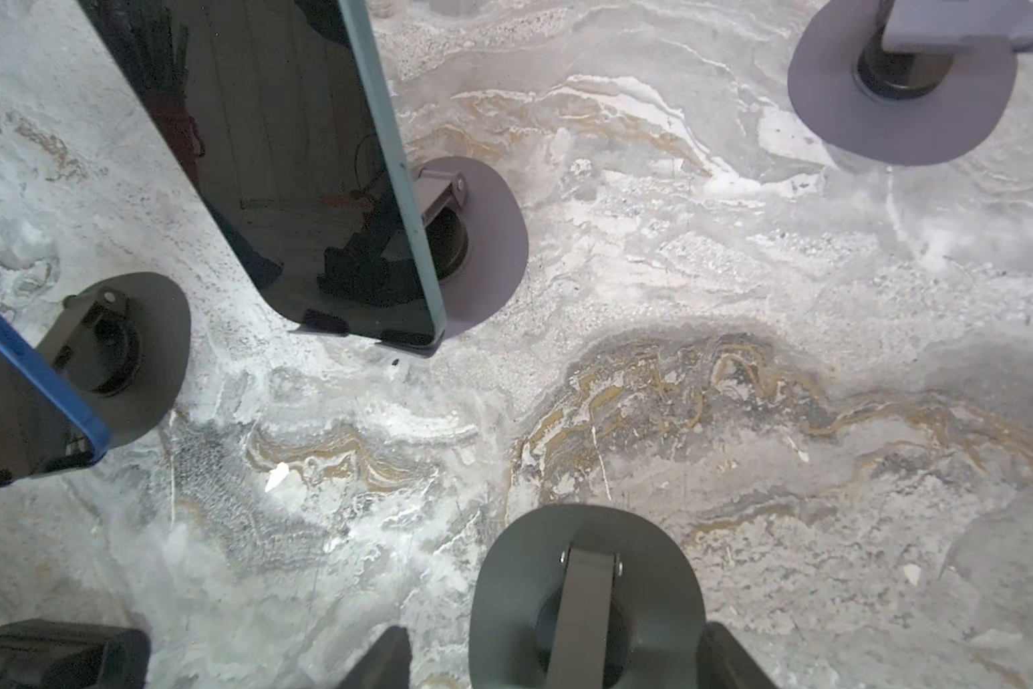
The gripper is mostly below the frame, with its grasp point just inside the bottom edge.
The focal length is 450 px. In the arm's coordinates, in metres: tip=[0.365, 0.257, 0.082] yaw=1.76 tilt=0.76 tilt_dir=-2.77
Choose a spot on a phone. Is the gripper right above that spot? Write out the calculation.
Phone: at (256, 79)
Going straight down, the gripper lands at: (592, 604)
Offset right in the picture ≈ -0.065 m
Offset up in the picture ≈ 0.115 m
Picture right, in the arm's axes = (cos(yaw), sin(yaw)) = (cos(1.76), sin(1.76)) = (-0.188, 0.982)
Picture up, in the arm's axes = (-sin(yaw), cos(yaw)) = (-0.982, -0.188)
Move = offset right · picture right + offset up · picture up = -0.065 · (-0.188, 0.982) + 0.115 · (-0.982, -0.188) = (-0.101, -0.085) m
Target = tip + move = (0.365, 0.257) + (-0.101, -0.085) = (0.264, 0.172) m
Distance to move = √((-0.101)² + (-0.085)²) = 0.132 m
Lined up (within 0.02 m)? 0.132 ≥ 0.02, so no
